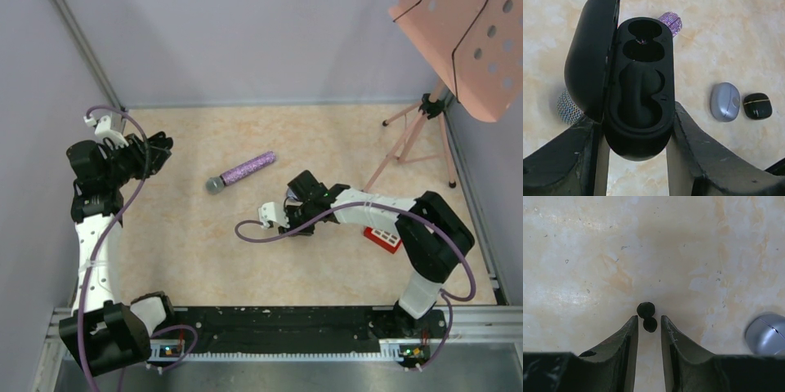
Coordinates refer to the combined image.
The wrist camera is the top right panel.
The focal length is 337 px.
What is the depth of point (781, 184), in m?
0.035
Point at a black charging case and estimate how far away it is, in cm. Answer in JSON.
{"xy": [637, 89], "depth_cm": 11.3}
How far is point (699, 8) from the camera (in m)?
0.597
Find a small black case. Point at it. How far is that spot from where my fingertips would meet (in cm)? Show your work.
Where the fingertips would meet: pixel (636, 109), depth ≈ 14.9 cm
Small black case: pixel (758, 105), depth ≈ 55.3 cm
Forward = object depth − fingertip depth = 55.3 − 14.9 = 40.4 cm
Right of the fingertips ≈ 20.1 cm
Down from the fingertips ≈ 4.5 cm
Total distance = √(forward² + right² + down²) = √(40.4² + 20.1² + 4.5²) = 45.3 cm
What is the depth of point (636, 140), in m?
0.105
